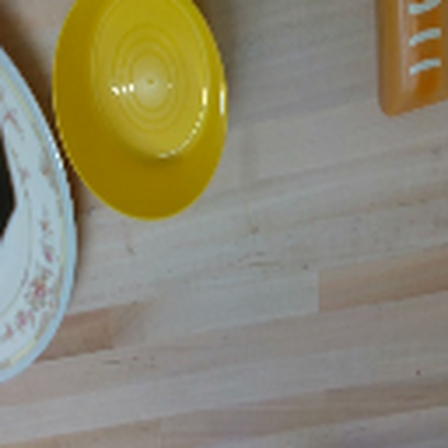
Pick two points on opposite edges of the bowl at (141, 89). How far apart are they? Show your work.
True span ≈ 12.1 cm
Edges: (57, 110), (225, 110)
Span in the image = 225 - 57 = 168 px
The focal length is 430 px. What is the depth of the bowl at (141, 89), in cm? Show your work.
Depth = focal length × true span / span in the image = 430 × 12.1 / 168 = 31.0 cm
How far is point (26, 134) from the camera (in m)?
0.34
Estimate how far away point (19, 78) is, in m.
0.31
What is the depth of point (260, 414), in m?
0.45
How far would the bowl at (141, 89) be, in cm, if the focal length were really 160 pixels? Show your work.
Depth = focal length × true span / span in the image = 160 × 12.1 / 168 = 11.5 cm
